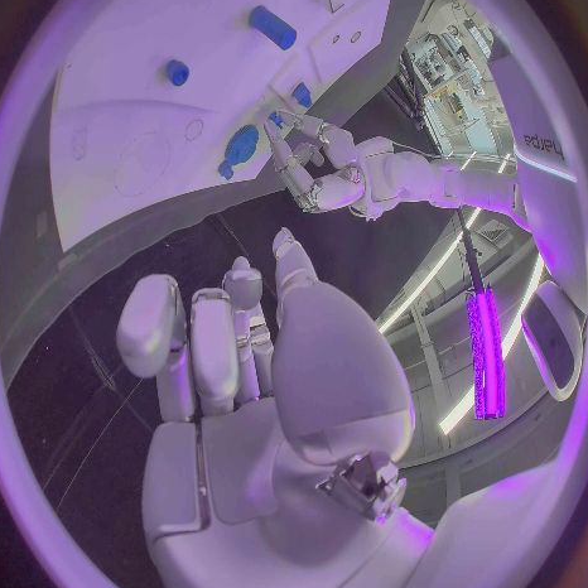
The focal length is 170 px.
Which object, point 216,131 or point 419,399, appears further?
point 419,399

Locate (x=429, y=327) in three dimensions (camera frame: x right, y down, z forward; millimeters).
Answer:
(2267, 443, 2300)

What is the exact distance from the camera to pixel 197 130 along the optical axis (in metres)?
0.137

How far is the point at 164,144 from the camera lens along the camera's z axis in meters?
0.115

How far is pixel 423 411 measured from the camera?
186.3 centimetres

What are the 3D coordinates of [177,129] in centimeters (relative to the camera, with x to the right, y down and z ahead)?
(-11.5, -13.2, 11.4)

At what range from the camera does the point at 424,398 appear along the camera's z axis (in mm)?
1939

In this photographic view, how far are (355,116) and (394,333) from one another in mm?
3019

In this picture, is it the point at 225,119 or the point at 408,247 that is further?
the point at 408,247

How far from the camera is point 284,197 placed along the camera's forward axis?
2.790 feet

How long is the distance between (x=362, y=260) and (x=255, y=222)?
66.2 cm

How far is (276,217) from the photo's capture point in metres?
0.887

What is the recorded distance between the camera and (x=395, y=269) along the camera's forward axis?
1.034 metres

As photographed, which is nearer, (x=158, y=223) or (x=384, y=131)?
(x=158, y=223)

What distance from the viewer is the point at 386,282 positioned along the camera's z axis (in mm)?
1070

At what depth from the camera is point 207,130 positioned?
0.490ft

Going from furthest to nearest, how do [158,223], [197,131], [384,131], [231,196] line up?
1. [384,131]
2. [231,196]
3. [158,223]
4. [197,131]

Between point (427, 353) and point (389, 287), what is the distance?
152.1cm

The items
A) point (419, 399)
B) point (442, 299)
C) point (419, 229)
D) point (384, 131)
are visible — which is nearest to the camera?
point (384, 131)

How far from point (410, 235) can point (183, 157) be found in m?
1.193

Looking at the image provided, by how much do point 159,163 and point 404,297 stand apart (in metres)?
3.535

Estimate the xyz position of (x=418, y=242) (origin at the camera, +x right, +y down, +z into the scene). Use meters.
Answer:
(0.839, -0.275, 0.952)

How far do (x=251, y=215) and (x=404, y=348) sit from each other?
116.16 inches
